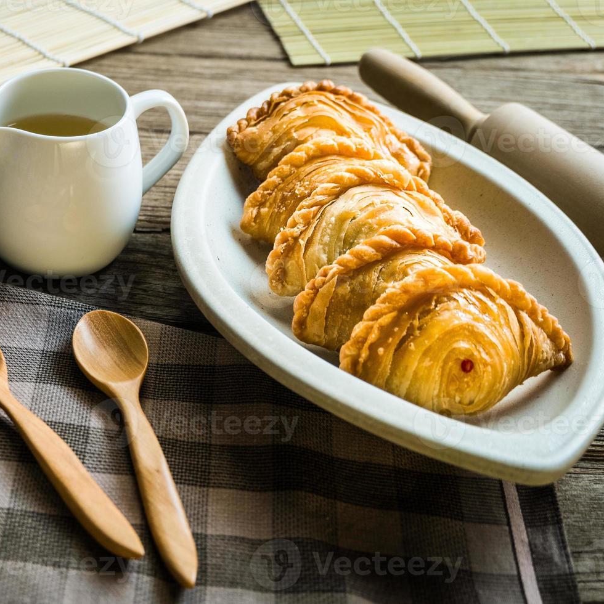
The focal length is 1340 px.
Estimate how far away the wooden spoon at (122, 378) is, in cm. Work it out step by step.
Edge pixels: (83, 315), (197, 577)
Actual span across the line of sight ~ 10.9 cm
Span in pixels = sqrt((197 - 83)**2 + (577 - 315)**2) = 286 px
Distance = focal length * actual span / span in pixels = 1340 * 10.9 / 286 = 51.1 cm
